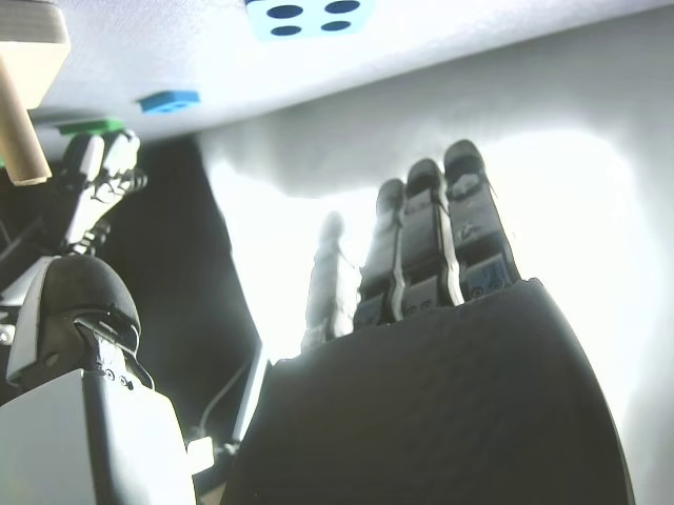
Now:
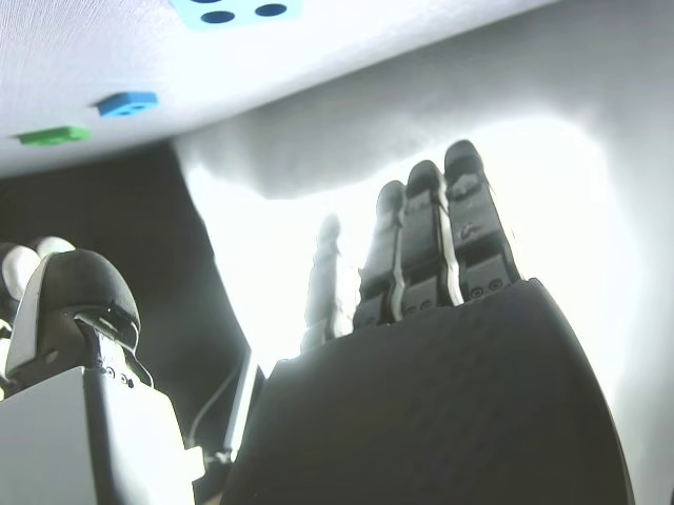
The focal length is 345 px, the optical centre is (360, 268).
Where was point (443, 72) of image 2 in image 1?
[475, 82]
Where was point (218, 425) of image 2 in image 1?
[228, 416]
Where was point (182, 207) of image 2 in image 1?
[202, 201]
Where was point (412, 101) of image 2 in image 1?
[441, 109]
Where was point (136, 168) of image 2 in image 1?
[158, 160]
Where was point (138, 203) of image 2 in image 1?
[158, 195]
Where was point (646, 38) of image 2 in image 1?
out of view
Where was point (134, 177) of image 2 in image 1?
[156, 169]
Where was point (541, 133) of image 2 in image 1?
[570, 147]
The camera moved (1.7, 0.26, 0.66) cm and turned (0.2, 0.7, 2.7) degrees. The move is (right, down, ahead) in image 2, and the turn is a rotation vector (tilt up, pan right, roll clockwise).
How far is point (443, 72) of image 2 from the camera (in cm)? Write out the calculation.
Match in image 1: (475, 82)
Lens distortion: small
With the camera's turn undone = (475, 82) rotated by (-0.2, -0.7, -2.7) degrees = (461, 79)
Shift in x = 461 − 443 = 18 px
Pixels from centre = 461 − 360 = 101 px
Depth = (focal length × move right − pixels from centre × move ahead) ÷ shift = (345 × 1.7 − 101 × 0.66) ÷ 18 = (586.5 − 66.66) ÷ 18 = 519.84 ÷ 18 = 28.9 cm
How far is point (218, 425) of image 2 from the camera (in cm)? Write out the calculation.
Match in image 1: (228, 416)
Lens distortion: small
With the camera's turn undone = (228, 416) rotated by (-0.2, -0.7, -2.7) degrees = (230, 424)
Shift in x = 230 − 218 = 12 px
Pixels from centre = 230 − 360 = -130 px
Depth = (focal length × move right − pixels from centre × move ahead) ÷ shift = (345 × 1.7 − (-130) × 0.66) ÷ 12 = (586.5 − (-85.8)) ÷ 12 = 672.3 ÷ 12 = 56.0 cm
